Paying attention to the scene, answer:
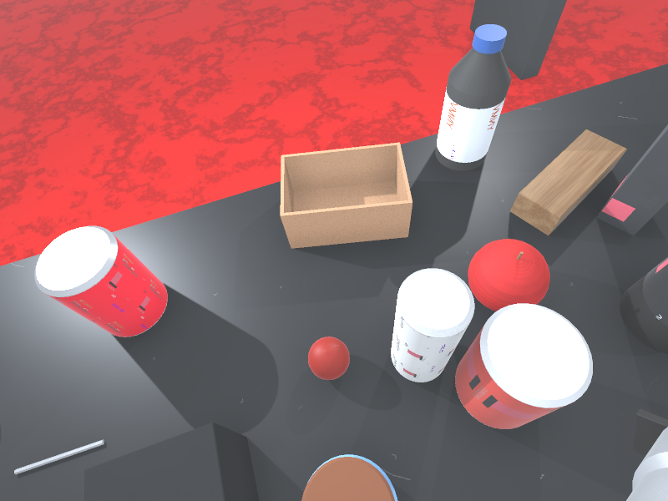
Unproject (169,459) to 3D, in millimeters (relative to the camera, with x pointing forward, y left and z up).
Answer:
(272, 115, -146)

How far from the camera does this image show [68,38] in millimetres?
1976

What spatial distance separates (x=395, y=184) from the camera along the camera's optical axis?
0.498 meters

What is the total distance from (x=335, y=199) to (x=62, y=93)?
72.20 inches

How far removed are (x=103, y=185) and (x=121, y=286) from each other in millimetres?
1247

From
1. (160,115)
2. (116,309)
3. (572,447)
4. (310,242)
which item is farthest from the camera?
(160,115)

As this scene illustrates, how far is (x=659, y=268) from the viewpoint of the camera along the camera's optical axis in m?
0.344

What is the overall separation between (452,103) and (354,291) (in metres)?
0.237

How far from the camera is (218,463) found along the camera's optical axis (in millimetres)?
268

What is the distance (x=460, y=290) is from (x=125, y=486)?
0.266 metres

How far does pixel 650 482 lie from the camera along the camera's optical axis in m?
0.157

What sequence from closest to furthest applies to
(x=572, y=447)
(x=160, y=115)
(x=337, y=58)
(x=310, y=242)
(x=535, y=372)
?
1. (x=535, y=372)
2. (x=572, y=447)
3. (x=310, y=242)
4. (x=160, y=115)
5. (x=337, y=58)

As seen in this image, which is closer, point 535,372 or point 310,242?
point 535,372

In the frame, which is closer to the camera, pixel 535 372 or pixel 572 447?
pixel 535 372

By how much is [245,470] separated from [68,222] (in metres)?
1.328

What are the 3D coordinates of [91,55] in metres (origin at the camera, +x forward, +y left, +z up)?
(1.872, 1.165, 0.936)

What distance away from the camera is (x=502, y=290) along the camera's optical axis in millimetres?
354

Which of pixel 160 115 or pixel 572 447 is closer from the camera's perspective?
pixel 572 447

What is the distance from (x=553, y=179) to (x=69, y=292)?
19.58 inches

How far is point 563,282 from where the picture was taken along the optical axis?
412 mm

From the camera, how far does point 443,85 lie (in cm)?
152.9

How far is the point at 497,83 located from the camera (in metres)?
0.405

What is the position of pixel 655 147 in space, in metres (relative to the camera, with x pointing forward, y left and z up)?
(0.357, -0.294, 0.094)
